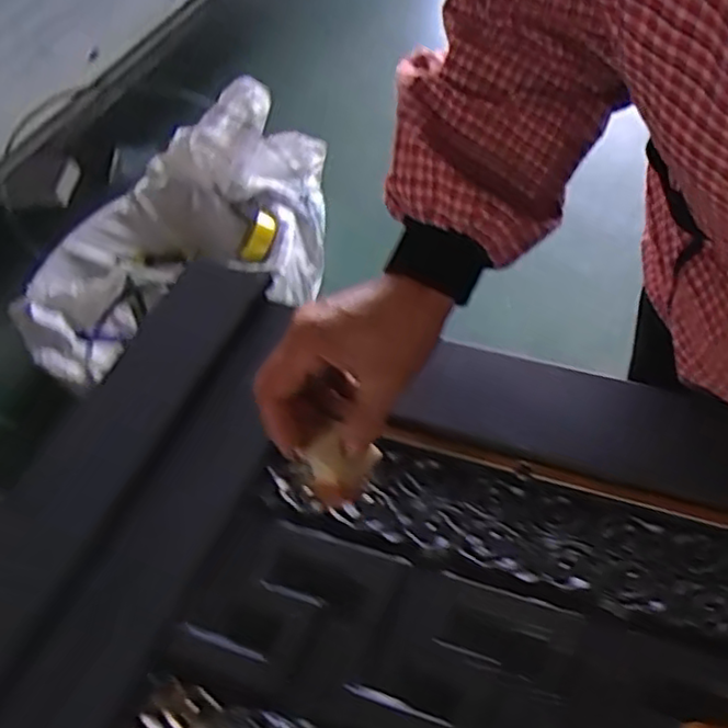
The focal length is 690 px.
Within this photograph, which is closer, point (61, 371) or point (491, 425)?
point (491, 425)

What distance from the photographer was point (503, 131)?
37.5 centimetres

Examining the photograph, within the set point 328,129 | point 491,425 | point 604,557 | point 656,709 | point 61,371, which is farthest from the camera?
point 328,129

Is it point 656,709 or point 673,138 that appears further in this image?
point 656,709

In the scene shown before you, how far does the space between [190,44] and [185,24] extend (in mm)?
44

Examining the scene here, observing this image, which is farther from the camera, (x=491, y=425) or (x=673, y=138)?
(x=491, y=425)

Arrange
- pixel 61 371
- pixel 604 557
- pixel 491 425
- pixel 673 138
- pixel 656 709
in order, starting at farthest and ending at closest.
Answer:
pixel 61 371, pixel 491 425, pixel 604 557, pixel 656 709, pixel 673 138

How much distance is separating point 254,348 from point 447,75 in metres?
0.238

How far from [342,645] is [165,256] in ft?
4.418

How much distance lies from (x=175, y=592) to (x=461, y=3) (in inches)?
14.40

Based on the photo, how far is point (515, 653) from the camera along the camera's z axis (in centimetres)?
36.9

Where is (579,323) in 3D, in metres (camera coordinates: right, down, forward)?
(0.426, -0.075, 1.304)

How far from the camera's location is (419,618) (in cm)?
40.1

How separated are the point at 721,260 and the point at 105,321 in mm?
1324

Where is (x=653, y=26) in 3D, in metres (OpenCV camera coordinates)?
(0.100, -0.114, 0.233)

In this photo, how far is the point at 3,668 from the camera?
0.417 meters

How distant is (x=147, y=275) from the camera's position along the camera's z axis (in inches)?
62.48

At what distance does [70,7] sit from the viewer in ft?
5.663

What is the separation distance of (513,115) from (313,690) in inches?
13.02

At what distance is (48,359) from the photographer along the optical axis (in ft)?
4.831

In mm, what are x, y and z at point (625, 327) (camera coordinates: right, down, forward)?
(517, -70, 1292)

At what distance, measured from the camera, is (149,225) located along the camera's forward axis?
166.5 cm

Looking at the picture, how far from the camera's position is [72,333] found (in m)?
1.435
